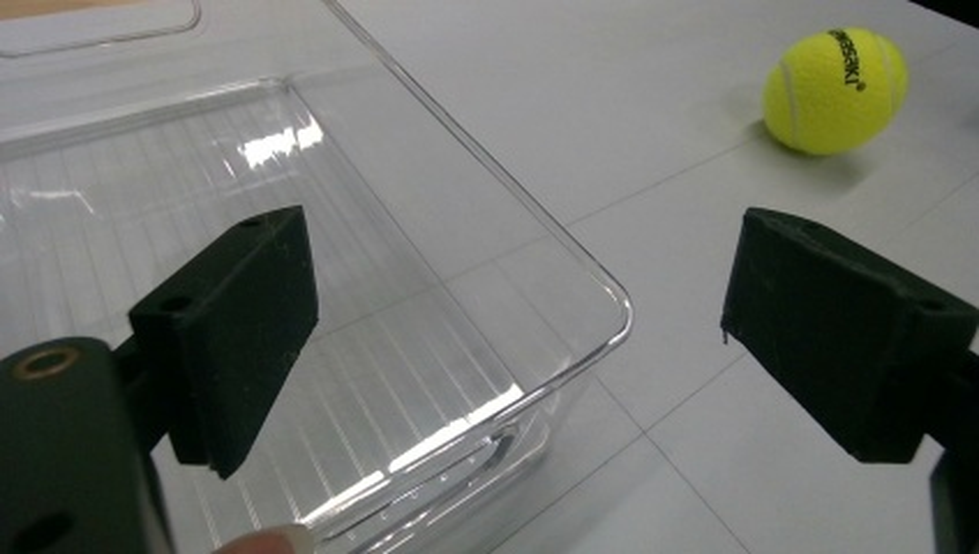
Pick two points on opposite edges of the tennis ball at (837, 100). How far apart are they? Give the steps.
Physical size ≈ 6.3 cm
Edge pixels: (815, 35), (853, 146)
Size in the image = sqrt((853 - 815)^2 + (146 - 35)^2) = 117 px
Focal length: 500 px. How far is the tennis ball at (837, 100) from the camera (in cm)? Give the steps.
Depth = focal length * physical size / size in the image = 500 * 6.3 / 117 = 26.9 cm
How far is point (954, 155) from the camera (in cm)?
32.0
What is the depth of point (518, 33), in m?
0.36
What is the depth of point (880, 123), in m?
0.26
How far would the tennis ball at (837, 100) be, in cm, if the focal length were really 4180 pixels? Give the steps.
Depth = focal length * physical size / size in the image = 4180 * 6.3 / 117 = 225.1 cm
